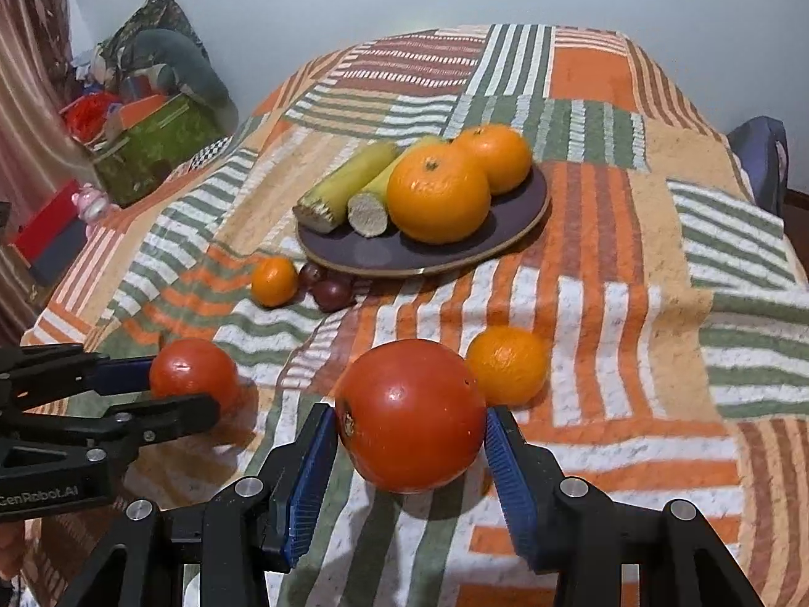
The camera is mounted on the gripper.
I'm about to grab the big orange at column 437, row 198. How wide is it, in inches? Roughly 2.5 in.
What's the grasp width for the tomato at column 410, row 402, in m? Roughly 0.044 m.
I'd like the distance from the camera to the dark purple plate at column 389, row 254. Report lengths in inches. Roughly 9.9 in.
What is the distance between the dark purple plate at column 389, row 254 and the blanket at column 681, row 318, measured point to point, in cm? Roughly 18.5 cm.
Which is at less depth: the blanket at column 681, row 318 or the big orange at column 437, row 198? The blanket.
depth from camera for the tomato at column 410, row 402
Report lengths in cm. Roughly 10.2 cm.
